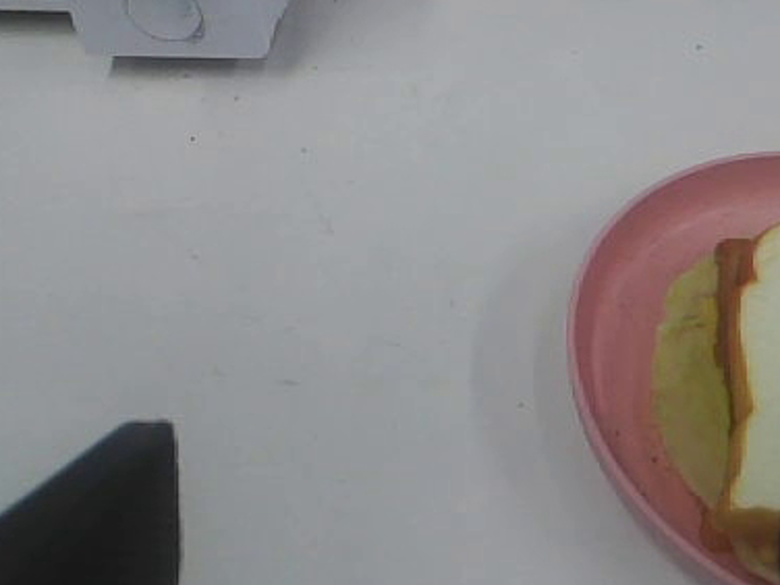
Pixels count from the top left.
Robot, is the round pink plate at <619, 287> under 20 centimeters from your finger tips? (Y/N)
N
